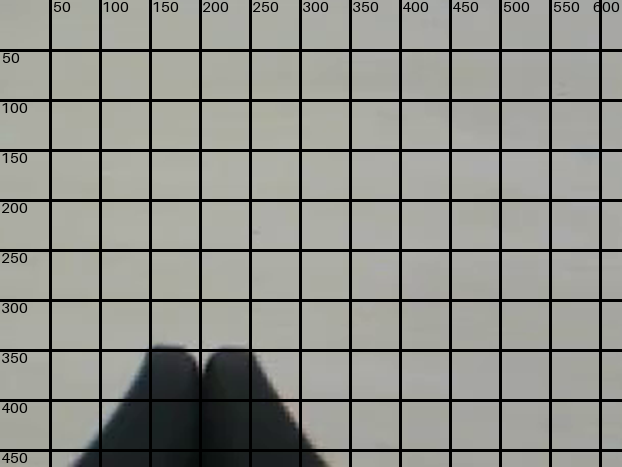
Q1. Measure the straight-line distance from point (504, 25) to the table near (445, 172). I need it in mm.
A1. 151 millimetres

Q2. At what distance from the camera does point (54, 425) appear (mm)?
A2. 338 millimetres

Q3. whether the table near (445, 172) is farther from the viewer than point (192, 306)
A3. yes

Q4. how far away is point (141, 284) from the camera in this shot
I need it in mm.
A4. 396 millimetres

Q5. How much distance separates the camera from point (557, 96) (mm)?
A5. 513 millimetres

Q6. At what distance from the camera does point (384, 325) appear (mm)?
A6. 382 millimetres

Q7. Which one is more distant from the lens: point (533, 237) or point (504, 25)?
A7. point (504, 25)

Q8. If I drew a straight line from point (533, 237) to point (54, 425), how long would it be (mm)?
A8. 206 millimetres

